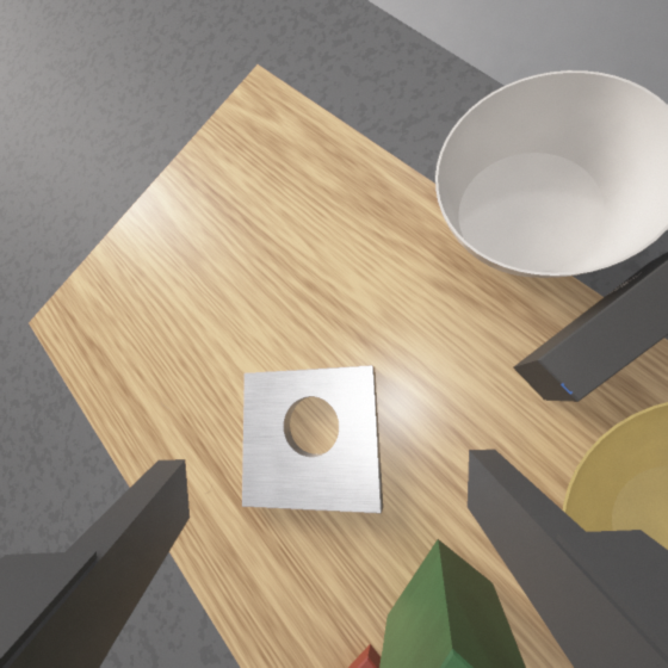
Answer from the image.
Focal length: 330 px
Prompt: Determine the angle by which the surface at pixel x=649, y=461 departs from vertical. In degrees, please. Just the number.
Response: 56

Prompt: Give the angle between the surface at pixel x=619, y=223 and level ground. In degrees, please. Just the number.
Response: 66

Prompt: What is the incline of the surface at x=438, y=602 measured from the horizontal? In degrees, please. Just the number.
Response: 90

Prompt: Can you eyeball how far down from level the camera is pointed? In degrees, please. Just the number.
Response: 72

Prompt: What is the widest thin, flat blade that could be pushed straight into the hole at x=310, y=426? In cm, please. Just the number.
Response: 3.7

